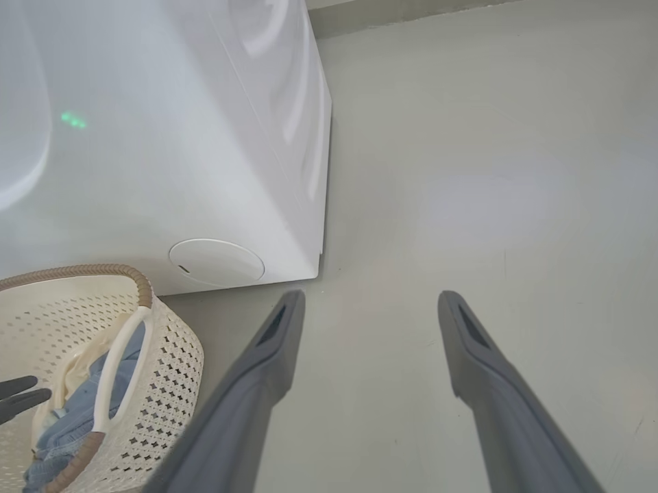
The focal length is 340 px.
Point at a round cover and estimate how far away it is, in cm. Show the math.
Location: (216, 262)
Opposite edges: (171, 264), (264, 264)
Apparent size = 264 - 171 = 93 px
Real size ≈ 10.3 cm
Depth = focal length * real size / apparent size = 340 * 10.3 / 93 = 37.7 cm
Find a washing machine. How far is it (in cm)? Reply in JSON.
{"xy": [162, 136], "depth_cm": 23.8}
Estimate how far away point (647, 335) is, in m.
0.309
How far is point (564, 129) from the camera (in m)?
0.479
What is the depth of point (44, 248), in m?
0.346
